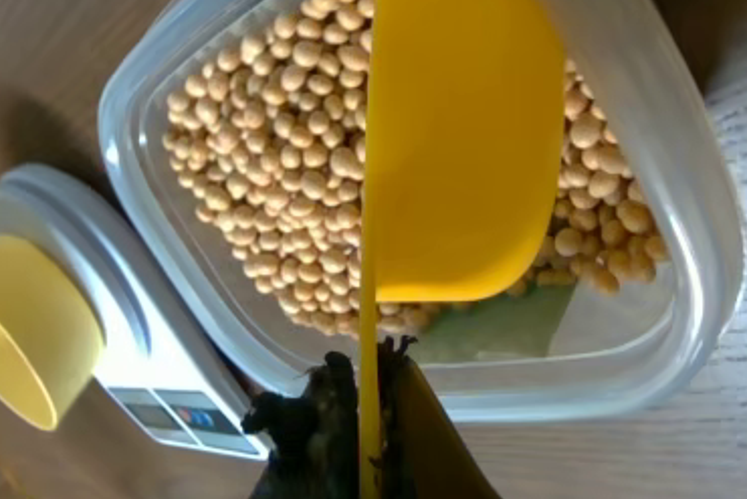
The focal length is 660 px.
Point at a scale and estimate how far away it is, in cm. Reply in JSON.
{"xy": [162, 374], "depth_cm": 39.8}
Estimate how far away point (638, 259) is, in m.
0.141
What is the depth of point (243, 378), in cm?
38.6
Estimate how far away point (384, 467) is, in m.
0.069
